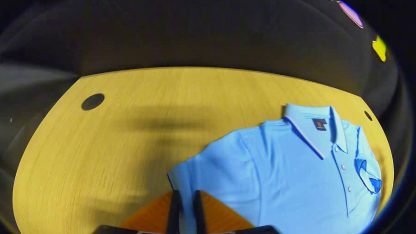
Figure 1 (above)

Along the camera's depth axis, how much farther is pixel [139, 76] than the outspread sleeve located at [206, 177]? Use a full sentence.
With the outspread sleeve located at [206, 177] set to zero depth, pixel [139, 76] sits at 13.9 cm.

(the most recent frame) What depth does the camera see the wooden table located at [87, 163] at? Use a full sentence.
The wooden table located at [87, 163] lies at roughly 13.8 cm from the camera.

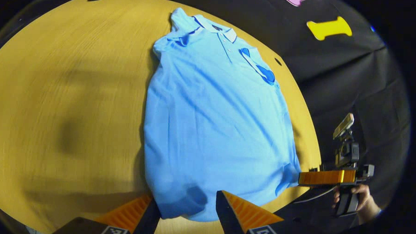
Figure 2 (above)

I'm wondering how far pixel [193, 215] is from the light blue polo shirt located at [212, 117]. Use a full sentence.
The distance of the light blue polo shirt located at [212, 117] from pixel [193, 215] is about 14.4 cm.

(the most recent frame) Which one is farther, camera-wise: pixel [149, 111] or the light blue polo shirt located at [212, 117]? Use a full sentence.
As for pixel [149, 111] and the light blue polo shirt located at [212, 117], the farther away is the light blue polo shirt located at [212, 117].

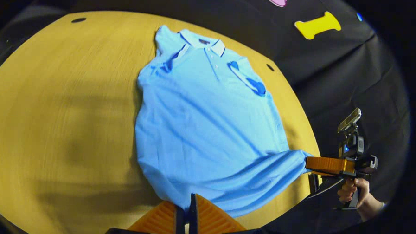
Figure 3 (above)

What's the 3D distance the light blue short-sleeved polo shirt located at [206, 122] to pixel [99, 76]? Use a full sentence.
The estimated distance from pixel [99, 76] to the light blue short-sleeved polo shirt located at [206, 122] is 20.6 cm.

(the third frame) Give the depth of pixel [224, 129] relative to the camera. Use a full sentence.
From the lens, pixel [224, 129] is about 25.6 cm away.

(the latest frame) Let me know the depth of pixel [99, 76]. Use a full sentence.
The distance between the camera and pixel [99, 76] comes out to 19.0 cm.

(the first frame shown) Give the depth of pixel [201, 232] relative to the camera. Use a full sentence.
The camera is separated from pixel [201, 232] by 6.4 cm.

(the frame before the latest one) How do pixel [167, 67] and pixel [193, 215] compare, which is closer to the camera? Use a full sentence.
Depth-wise, of pixel [167, 67] and pixel [193, 215], the nearer is pixel [193, 215].

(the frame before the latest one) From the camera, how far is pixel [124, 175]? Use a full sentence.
The distance between the camera and pixel [124, 175] comes out to 11.5 cm.

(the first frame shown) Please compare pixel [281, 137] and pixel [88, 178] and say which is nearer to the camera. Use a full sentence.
Comparing pixel [281, 137] and pixel [88, 178], the smaller distance from the camera belongs to pixel [88, 178].

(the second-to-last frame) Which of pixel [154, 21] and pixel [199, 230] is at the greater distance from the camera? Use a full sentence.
Comparing pixel [154, 21] with pixel [199, 230], the object at greater depth is pixel [154, 21].

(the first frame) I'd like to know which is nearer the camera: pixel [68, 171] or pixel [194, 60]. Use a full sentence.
Of pixel [194, 60] and pixel [68, 171], the one nearer the lens is pixel [68, 171].

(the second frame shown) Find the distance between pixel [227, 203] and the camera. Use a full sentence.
Along the camera's viewing axis, pixel [227, 203] is 10.9 cm out.

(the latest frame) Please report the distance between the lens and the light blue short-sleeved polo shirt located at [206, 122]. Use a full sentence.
Measured from the camera, the light blue short-sleeved polo shirt located at [206, 122] is 24.4 cm away.

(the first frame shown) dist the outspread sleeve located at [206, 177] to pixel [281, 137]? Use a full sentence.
The direct distance between the outspread sleeve located at [206, 177] and pixel [281, 137] works out to 12.8 cm.

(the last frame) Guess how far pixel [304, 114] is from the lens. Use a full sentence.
Pixel [304, 114] lies at roughly 60.7 cm from the camera.

